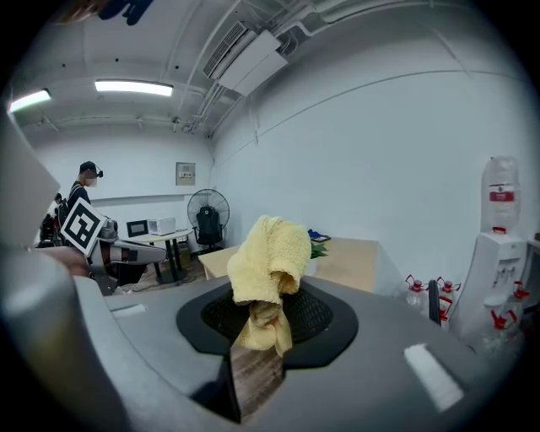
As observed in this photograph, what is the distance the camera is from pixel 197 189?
286.2cm

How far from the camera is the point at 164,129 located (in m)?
2.162

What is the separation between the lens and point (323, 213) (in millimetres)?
1183

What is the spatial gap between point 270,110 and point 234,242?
2466 millimetres

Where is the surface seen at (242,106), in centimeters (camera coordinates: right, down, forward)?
(-53.0, -198.1, 196.5)

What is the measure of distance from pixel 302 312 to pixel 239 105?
9.797 ft

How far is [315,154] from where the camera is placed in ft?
3.842

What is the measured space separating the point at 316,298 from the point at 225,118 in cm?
335.1

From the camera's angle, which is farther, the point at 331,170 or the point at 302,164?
the point at 302,164

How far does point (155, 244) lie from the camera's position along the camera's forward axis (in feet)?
6.667

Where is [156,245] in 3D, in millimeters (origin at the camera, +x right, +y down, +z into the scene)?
(-2328, 672, 2044)

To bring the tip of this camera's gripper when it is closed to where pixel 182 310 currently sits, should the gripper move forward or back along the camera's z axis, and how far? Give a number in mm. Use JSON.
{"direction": "back", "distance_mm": 60}

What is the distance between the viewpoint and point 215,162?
2.905 m

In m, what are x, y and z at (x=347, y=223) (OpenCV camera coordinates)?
(0.672, 0.097, 1.022)

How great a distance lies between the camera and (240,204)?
88.30 inches

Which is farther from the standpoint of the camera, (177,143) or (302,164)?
(177,143)

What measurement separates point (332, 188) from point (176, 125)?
3460 millimetres

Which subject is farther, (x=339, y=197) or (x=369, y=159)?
(x=339, y=197)

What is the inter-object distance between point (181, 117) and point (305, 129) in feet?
9.066

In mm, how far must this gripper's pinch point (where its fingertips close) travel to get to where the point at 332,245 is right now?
948

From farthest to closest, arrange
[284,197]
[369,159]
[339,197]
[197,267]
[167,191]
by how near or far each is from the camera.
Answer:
[167,191], [197,267], [284,197], [339,197], [369,159]

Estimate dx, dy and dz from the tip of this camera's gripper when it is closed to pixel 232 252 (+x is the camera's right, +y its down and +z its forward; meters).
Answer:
(-0.279, 0.250, 0.799)

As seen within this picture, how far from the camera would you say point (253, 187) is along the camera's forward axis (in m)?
1.942

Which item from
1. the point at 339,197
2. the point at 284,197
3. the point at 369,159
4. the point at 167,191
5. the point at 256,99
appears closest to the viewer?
the point at 369,159

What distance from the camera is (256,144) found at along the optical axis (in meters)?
1.813

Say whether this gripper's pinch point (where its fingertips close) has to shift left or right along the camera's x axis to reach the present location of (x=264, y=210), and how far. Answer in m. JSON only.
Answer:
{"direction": "left", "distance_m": 0.082}

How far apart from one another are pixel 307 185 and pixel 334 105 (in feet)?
2.788
